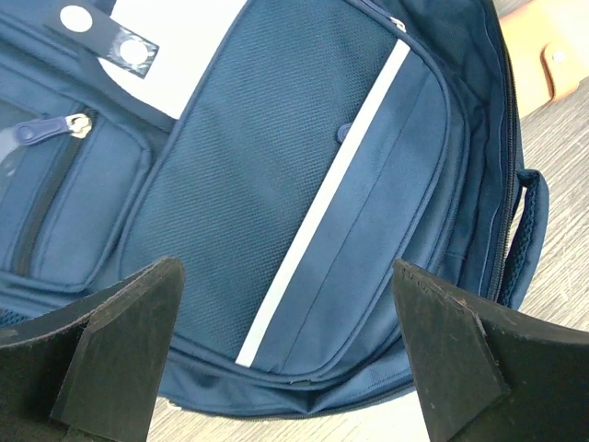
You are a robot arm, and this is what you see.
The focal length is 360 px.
1. Is the spot at (148, 126) more distant from the camera than 93 mm?
Yes.
2. Which is the more distant of the spot at (575, 272) and the spot at (24, 230)?
The spot at (575, 272).
3. Roughly how far is the spot at (467, 316) from the spot at (24, 230) in the actual scene?
236 mm.
4. How far off is the spot at (382, 381) from whoever took this picture?
222 mm.
5. What distance separates the spot at (35, 339) from the camera?
67 mm.
6. What's the z-distance of the spot at (571, 160) from the camera?
293 mm.
7. What distance separates the spot at (571, 160) from the spot at (382, 381)?
239 mm.
